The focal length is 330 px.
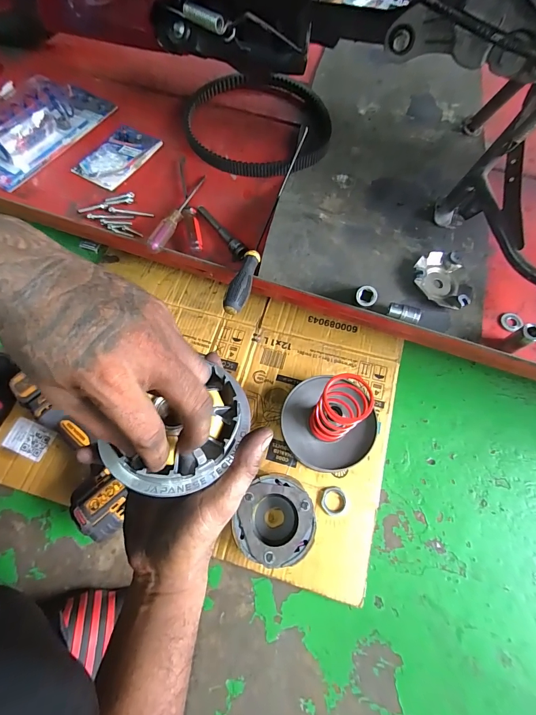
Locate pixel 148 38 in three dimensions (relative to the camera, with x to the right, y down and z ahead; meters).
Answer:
(-0.163, -0.435, 0.450)

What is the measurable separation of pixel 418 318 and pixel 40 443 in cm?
60.6

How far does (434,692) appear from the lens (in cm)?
41.3

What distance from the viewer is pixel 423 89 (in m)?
0.633

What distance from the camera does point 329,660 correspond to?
42.8 centimetres

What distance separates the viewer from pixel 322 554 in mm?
465

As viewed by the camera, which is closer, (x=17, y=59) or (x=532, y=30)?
(x=532, y=30)

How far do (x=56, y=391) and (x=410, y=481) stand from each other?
1.643 ft

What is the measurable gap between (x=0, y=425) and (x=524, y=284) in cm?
83.5

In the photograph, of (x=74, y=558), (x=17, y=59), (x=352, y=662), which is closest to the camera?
(x=352, y=662)

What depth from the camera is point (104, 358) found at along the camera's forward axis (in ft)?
0.542

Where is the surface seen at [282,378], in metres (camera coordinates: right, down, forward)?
(0.025, 0.036, 0.565)

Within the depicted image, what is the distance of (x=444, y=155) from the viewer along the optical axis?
1.885 ft

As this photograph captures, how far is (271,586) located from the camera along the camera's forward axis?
18.11 inches

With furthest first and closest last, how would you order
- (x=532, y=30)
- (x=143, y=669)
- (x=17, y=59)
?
(x=17, y=59) > (x=532, y=30) > (x=143, y=669)

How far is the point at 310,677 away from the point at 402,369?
45.5 cm

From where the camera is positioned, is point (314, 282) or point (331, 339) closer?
point (314, 282)

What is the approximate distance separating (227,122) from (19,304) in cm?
62.3

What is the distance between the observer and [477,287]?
469 mm

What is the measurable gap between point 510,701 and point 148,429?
0.580 meters

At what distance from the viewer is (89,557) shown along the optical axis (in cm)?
47.6

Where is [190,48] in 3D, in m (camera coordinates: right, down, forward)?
(-0.098, -0.391, 0.418)
